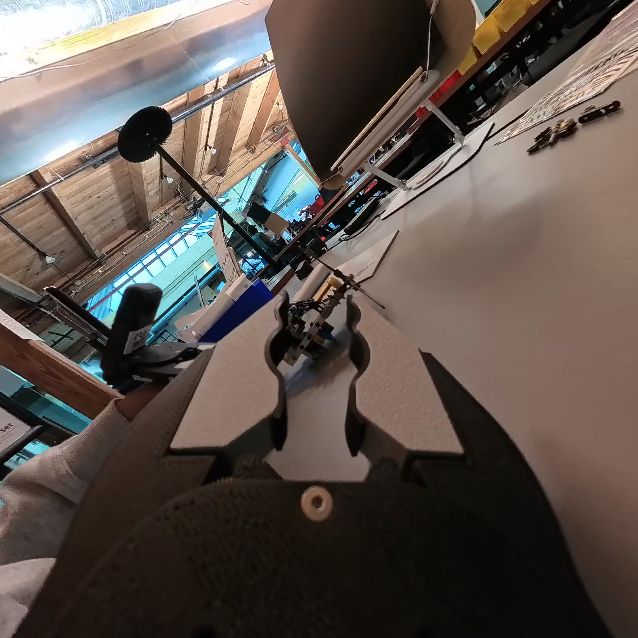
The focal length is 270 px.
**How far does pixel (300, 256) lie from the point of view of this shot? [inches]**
39.5

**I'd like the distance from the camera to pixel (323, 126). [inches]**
21.3

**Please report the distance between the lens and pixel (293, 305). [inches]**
12.2

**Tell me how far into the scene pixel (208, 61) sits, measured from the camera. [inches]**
104.3

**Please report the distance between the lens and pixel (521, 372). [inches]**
5.0

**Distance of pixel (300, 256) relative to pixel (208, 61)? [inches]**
118.7

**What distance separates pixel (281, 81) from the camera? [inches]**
23.4

